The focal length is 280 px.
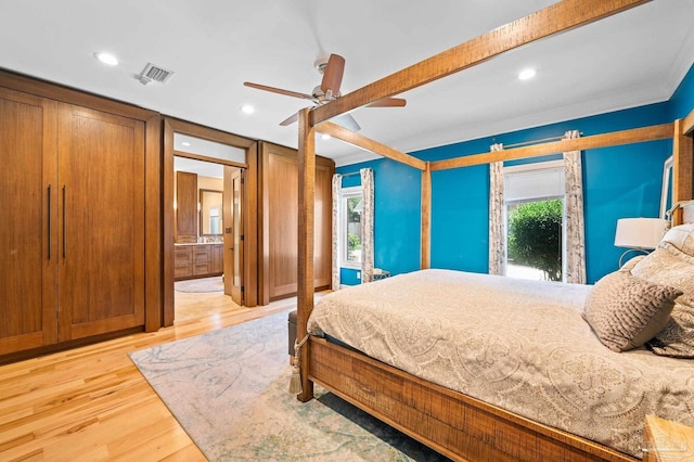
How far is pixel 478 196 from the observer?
12.2ft

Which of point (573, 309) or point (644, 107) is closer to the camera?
point (573, 309)

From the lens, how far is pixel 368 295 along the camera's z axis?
186 centimetres

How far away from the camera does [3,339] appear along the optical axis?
8.21 feet

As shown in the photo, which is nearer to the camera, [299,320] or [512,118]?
[299,320]

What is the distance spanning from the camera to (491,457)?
1190 millimetres

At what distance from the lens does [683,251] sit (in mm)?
1389

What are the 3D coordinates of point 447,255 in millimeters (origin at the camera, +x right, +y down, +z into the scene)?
(1462, 356, 4020)

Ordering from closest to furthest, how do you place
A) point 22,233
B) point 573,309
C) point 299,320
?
point 573,309, point 299,320, point 22,233

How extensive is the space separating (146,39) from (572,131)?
4.06 metres

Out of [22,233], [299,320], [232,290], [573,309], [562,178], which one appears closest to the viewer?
[573,309]

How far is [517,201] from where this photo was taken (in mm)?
3527

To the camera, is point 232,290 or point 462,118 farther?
point 232,290

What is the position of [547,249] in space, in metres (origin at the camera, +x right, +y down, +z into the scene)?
(2.47, 0.23, 3.40)

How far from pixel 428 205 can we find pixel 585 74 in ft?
5.88

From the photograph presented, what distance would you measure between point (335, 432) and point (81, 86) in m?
3.87

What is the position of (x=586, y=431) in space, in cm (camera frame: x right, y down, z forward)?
(85, 71, 98)

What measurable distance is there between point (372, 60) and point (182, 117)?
8.56 ft

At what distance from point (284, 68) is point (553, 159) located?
10.3 ft

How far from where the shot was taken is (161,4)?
1733 millimetres

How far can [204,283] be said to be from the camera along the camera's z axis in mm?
6227

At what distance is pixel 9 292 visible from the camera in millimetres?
2529

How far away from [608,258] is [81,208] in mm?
5559
